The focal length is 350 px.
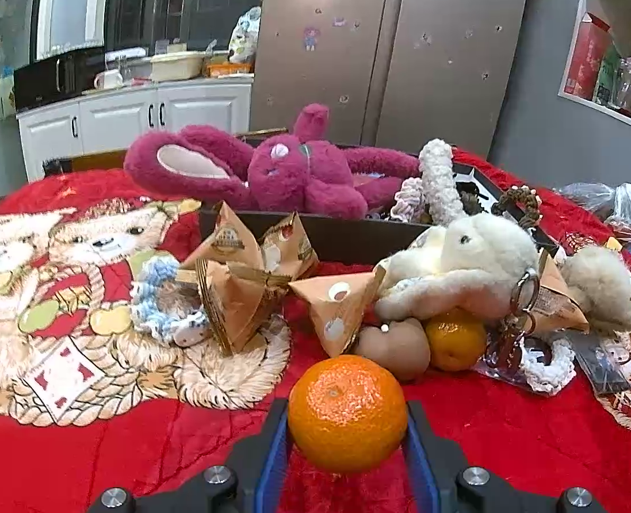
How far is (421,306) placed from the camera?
0.182 metres

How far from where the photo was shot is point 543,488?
0.407ft

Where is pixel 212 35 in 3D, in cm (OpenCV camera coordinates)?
(-58.3, -124.2, 162.7)

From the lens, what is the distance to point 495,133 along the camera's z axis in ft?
4.136

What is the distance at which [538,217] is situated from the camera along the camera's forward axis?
0.304 metres

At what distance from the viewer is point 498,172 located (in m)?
0.494

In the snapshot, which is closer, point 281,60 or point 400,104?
point 281,60

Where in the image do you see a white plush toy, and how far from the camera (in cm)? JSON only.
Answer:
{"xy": [462, 263], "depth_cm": 16.9}

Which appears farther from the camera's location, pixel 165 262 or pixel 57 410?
pixel 165 262

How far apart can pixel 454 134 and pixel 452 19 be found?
45.4 cm

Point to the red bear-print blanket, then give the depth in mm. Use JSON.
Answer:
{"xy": [64, 467], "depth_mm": 117}

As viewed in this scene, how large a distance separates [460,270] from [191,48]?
204.5 cm

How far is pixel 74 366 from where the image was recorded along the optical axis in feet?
0.554

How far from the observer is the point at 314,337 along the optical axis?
21.1 centimetres

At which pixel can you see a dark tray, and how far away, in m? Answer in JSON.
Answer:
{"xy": [352, 233], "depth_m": 0.265}

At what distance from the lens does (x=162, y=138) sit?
9.19 inches

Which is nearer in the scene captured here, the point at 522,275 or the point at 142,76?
the point at 522,275

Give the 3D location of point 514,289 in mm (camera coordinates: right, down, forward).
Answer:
(98, 14, 155)

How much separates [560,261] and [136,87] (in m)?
1.740

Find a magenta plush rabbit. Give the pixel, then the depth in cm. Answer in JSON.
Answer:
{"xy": [276, 175], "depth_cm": 27.7}

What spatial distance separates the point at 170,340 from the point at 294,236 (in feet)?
0.329
